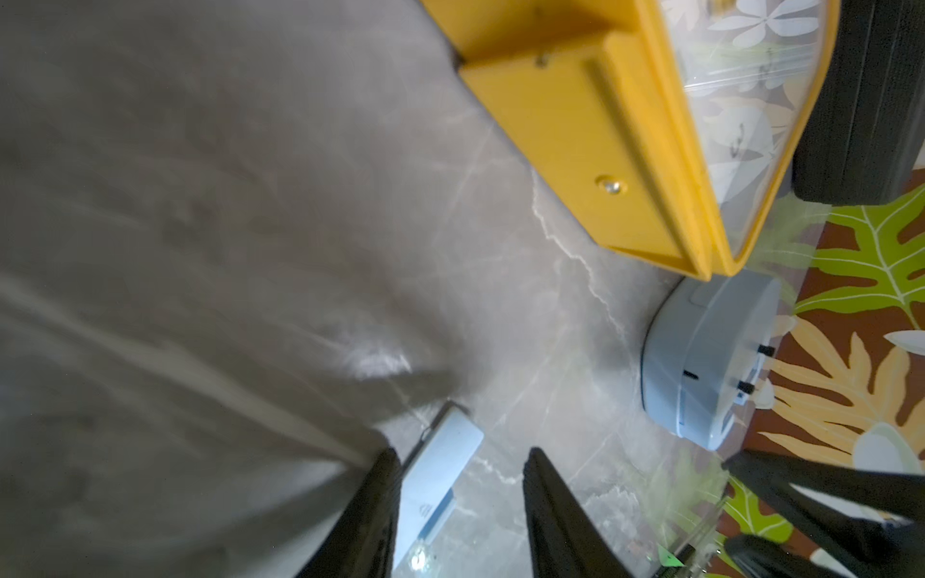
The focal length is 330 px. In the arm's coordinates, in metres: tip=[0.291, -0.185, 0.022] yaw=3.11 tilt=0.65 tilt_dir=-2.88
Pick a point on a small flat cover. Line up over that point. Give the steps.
Small flat cover: at (441, 451)
Where the gripper would land: (438, 444)
Error right in the picture: about 0.001 m
Error up in the picture: about -0.003 m
Picture right, in the arm's axes = (cos(yaw), sin(yaw)) = (cos(3.11), sin(3.11)) = (-1.000, 0.032)
Picture up, in the arm's axes = (-sin(yaw), cos(yaw)) = (-0.032, -1.000)
Move = error right * picture right + error up * picture up = 0.001 * (-1.000, 0.032) + (-0.003) * (-0.032, -1.000) = (-0.001, 0.003) m
New position = tip + move = (0.291, -0.185) + (-0.001, 0.003) = (0.290, -0.182) m
Distance to move = sqrt((-0.001)^2 + 0.003^2) = 0.003 m
Lined up before moving (within 0.02 m)? 0.003 < 0.02, so yes
